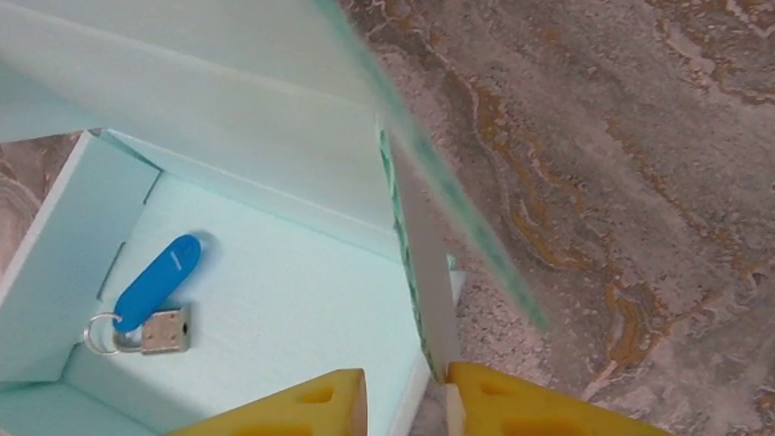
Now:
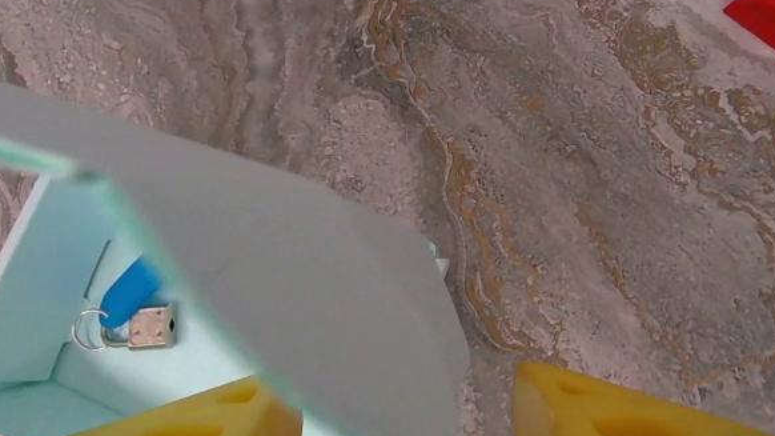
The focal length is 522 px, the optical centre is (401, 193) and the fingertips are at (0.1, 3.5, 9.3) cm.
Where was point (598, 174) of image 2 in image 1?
[622, 89]
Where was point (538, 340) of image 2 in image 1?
[590, 254]
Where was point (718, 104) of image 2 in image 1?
[726, 8]
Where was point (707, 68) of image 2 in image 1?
out of view
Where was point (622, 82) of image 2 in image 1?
[631, 0]
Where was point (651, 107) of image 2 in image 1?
[663, 20]
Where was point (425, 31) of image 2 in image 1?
out of view
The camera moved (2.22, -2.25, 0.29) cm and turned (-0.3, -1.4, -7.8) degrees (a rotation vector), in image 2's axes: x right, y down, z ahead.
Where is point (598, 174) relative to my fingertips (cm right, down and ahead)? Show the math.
Same point in image 1: (622, 89)
Lens distortion: small
Without the rotation = (622, 89) rotated by (0.3, 1.4, 7.8) degrees = (650, 117)
Shift in y = 117 − 174 = -57 px
Pixels from centre = 117 − 193 = -76 px
Depth = (focal length × move down − pixels from centre × move ahead) / shift = (522 × (-2.25) − (-76) × 0.29) / (-57) = (-1174.5 − (-22.04)) / (-57) = -1152.46 / (-57) = 20.2 cm
Right of the camera = (x − centre x) × depth / focal length = (598 − 401) × 20.2 / 522 = 7.6 cm
Down from the camera = (y − centre y) × depth / focal length = (174 − 193) × 20.2 / 522 = -0.7 cm
From the fingertips = (right, down, depth) − fingertips = (7.6, -0.7, 20.2) − (0.1, 3.5, 9.3) = (7.5, -4.2, 10.9) cm
Between the fingers? no
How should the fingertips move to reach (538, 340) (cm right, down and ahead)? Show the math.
Same point in image 1: (590, 254)
Lens distortion: small
Without the rotation = (590, 254) rotated by (0.3, 1.4, 7.8) degrees = (594, 278)
Shift in y = 278 − 340 = -62 px
Pixels from centre = 278 − 193 = 85 px
Depth = (focal length × move down − pixels from centre × move ahead) / shift = (522 × (-2.25) − 85 × 0.29) / (-62) = (-1174.5 − 24.65) / (-62) = -1199.15 / (-62) = 19.3 cm
Right of the camera = (x − centre x) × depth / focal length = (538 − 401) × 19.3 / 522 = 5.1 cm
Down from the camera = (y − centre y) × depth / focal length = (340 − 193) × 19.3 / 522 = 5.4 cm
From the fingertips = (right, down, depth) − fingertips = (5.1, 5.4, 19.3) − (0.1, 3.5, 9.3) = (5.0, 1.9, 10.0) cm
Between the fingers? no
